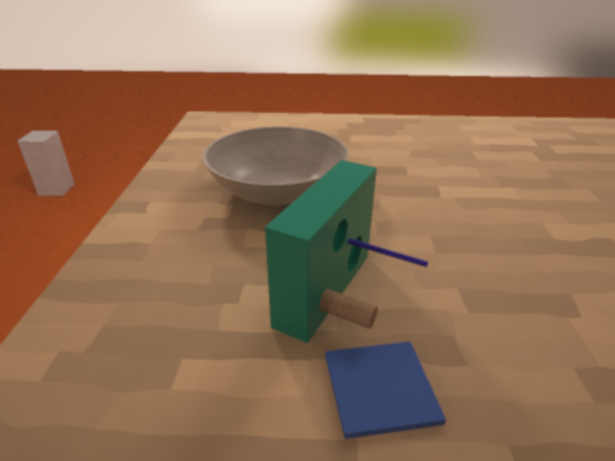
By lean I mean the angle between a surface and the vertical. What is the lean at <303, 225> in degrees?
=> 90
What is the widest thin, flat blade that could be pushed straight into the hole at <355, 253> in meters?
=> 0.034
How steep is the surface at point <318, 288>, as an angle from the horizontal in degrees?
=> 88
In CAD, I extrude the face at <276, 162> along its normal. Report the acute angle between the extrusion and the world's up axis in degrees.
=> 36
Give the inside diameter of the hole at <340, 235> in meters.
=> 0.028
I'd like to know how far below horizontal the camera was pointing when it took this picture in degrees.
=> 34
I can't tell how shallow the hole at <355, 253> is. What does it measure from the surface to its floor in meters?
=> 0.007
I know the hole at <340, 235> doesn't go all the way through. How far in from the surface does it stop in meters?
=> 0.007
